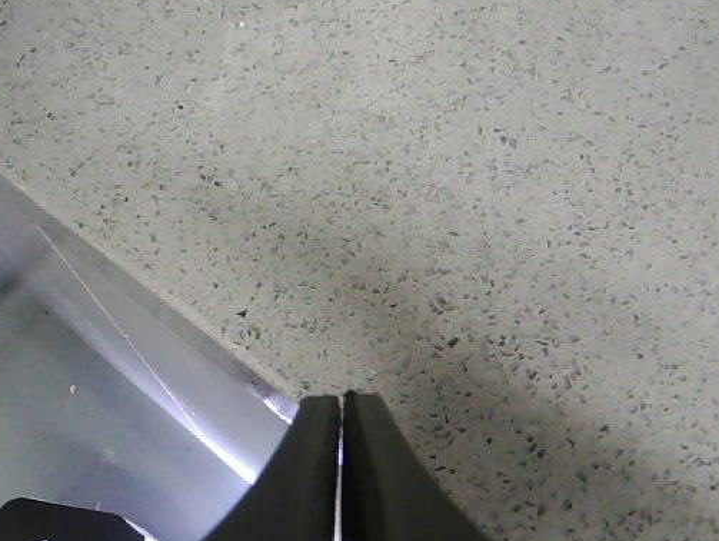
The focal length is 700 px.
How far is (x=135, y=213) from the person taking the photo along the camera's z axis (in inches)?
9.43

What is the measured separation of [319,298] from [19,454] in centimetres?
96.2

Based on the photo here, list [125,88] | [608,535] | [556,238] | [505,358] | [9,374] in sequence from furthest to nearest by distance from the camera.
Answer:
[9,374] → [125,88] → [556,238] → [505,358] → [608,535]

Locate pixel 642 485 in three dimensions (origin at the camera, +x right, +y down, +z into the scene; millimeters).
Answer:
(76, 58, 193)

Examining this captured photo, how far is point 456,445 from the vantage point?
0.20 metres

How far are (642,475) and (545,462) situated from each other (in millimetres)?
26

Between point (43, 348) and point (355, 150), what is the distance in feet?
3.22

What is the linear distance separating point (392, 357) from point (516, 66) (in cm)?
12.8

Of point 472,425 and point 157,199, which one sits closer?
point 472,425

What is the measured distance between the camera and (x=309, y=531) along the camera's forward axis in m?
0.07

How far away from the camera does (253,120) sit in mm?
260

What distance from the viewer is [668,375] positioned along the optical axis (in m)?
0.21

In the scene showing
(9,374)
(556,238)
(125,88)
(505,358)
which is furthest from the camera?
(9,374)

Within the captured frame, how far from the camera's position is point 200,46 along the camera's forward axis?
10.97 inches

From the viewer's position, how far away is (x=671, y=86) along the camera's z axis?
0.863ft

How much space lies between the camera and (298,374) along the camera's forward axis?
21.0 cm

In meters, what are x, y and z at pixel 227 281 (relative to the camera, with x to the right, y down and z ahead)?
(-0.043, 0.003, 0.226)

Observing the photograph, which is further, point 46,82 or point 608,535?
point 46,82

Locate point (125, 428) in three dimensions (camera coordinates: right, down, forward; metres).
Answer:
(-0.342, 0.230, 1.018)

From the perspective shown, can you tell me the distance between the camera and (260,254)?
0.23 metres

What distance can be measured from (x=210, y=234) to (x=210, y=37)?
0.09 m

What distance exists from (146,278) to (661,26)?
0.705 feet

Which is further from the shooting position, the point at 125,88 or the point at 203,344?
the point at 125,88
